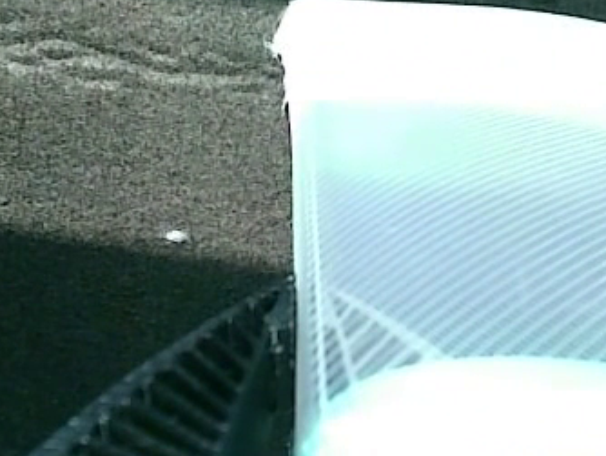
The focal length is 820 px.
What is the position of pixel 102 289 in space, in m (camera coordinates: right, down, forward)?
(-0.062, 0.019, 0.265)

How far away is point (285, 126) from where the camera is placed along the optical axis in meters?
0.26

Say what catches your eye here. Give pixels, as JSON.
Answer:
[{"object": "teal mesh pouch", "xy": [523, 244]}]

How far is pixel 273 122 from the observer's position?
10.02 inches

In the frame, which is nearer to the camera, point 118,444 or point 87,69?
point 118,444

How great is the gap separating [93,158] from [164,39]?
42mm

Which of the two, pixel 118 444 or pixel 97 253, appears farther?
pixel 97 253

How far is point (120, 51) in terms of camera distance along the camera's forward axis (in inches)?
9.76

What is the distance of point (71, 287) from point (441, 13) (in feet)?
0.47

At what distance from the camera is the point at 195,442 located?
10.0 centimetres

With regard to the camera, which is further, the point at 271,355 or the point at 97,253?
the point at 97,253

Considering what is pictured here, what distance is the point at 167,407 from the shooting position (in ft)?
0.34

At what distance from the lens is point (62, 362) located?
0.27 m

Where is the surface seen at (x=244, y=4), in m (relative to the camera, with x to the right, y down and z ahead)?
(-0.018, -0.067, 0.246)

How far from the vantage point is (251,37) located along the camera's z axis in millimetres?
249

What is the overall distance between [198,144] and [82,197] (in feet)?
0.13

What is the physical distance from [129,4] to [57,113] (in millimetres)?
39

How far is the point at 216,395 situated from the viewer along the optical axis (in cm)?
10.9
